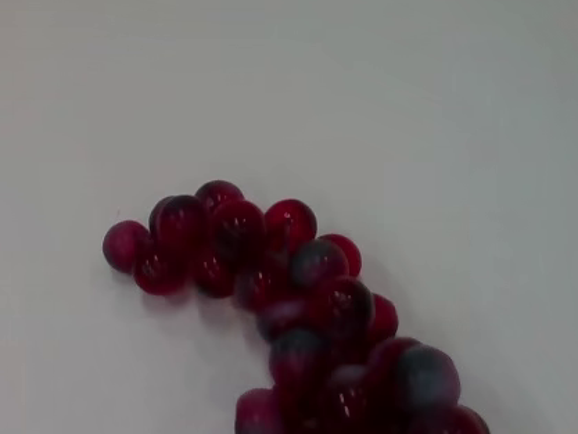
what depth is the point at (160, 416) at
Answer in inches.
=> ~9.9 in.
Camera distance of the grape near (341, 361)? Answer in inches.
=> ~8.7 in.
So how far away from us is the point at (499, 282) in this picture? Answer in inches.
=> ~10.5 in.
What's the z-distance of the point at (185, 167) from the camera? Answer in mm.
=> ~313 mm.
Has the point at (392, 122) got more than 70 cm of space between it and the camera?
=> No.
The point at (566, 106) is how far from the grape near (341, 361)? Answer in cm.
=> ~14.5 cm.
